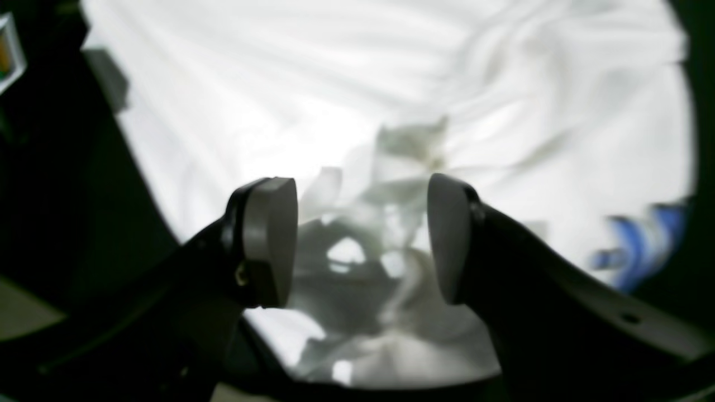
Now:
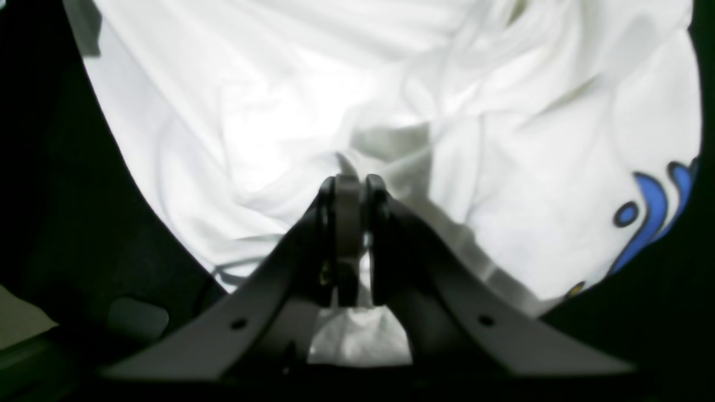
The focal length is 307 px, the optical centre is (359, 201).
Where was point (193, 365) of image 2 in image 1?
on the gripper
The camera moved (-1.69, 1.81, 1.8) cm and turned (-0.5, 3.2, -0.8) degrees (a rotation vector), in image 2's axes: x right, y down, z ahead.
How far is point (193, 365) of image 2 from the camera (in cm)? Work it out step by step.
Same point in image 1: it moves with the camera, so can't triangulate
Depth ≈ 4.7 cm
